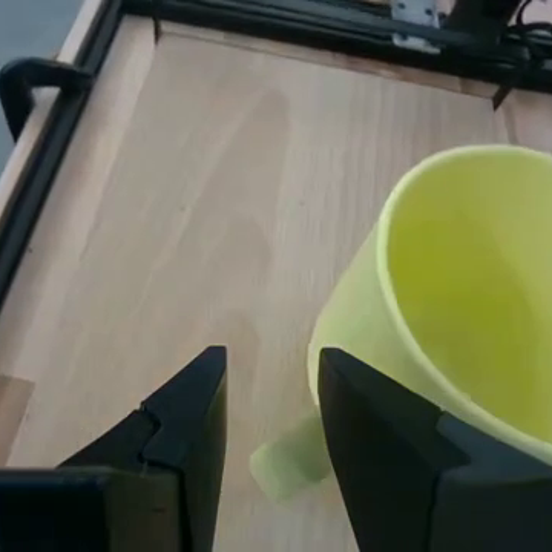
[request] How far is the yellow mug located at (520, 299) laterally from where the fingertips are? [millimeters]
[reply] 76 millimetres to the right.
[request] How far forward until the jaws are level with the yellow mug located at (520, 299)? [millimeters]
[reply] 40 millimetres.
